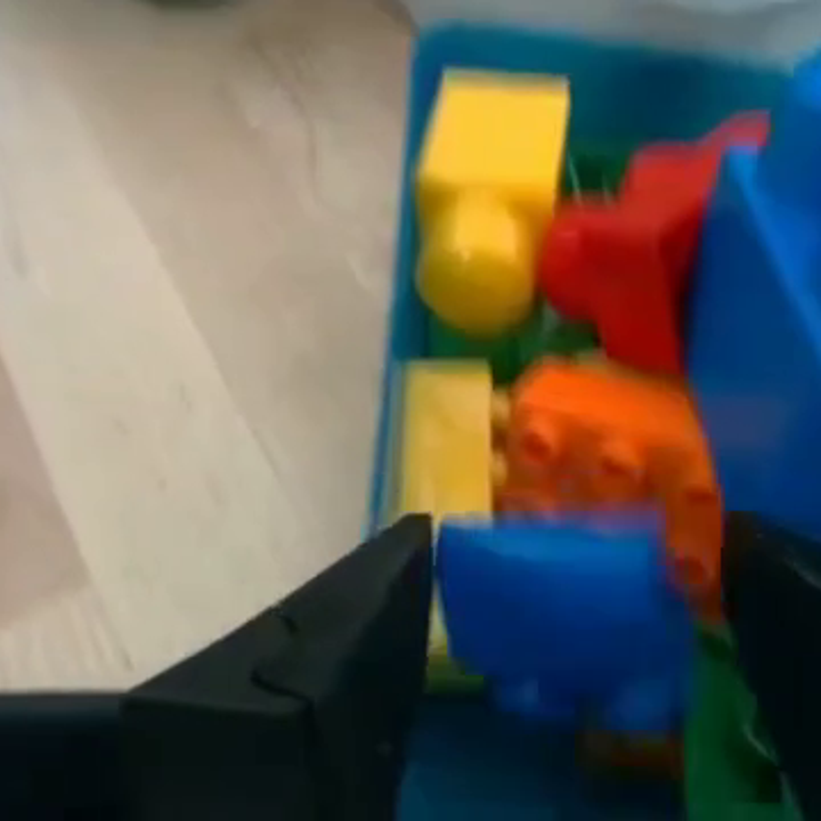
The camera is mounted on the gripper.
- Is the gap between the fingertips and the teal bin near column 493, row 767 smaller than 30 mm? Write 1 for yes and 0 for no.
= 0
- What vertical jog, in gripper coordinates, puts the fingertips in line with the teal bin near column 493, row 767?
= down by 64 mm
